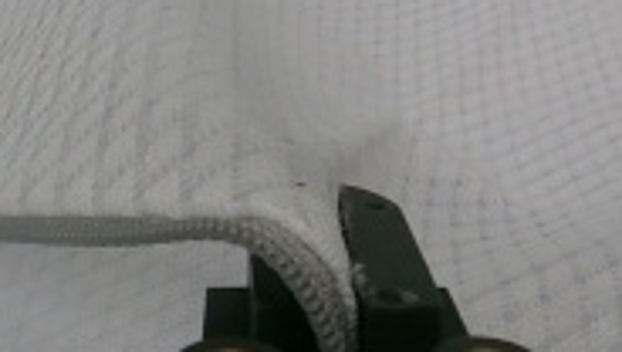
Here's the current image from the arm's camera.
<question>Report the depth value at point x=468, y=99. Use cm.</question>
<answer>The camera is 20.6 centimeters from point x=468, y=99.</answer>
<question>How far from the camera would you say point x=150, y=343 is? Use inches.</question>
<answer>The depth is 5.6 inches.</answer>
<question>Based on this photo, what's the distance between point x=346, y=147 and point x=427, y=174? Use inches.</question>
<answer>I get 0.8 inches.</answer>
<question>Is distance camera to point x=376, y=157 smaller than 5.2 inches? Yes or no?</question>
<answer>No</answer>
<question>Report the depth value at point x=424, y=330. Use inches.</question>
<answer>Its depth is about 3.1 inches.</answer>
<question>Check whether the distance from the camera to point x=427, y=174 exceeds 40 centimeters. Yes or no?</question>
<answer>No</answer>
